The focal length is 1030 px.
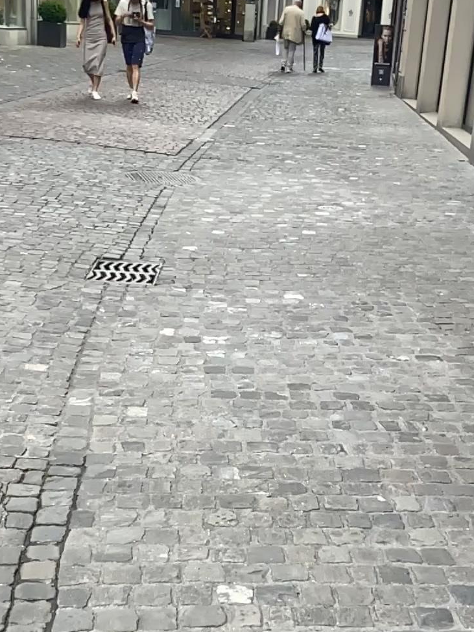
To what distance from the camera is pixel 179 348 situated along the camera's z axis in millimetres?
4394

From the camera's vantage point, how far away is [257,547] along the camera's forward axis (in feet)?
8.96

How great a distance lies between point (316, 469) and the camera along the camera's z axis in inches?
128

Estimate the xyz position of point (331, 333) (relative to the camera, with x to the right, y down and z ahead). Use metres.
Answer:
(0.42, 0.08, 4.65)

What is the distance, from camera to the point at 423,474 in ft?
10.6

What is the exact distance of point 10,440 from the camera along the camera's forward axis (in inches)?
133

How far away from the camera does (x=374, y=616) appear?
2.41 metres

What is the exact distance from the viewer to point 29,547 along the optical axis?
267cm

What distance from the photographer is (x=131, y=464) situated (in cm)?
323

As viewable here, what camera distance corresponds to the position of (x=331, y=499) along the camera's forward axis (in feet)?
9.97
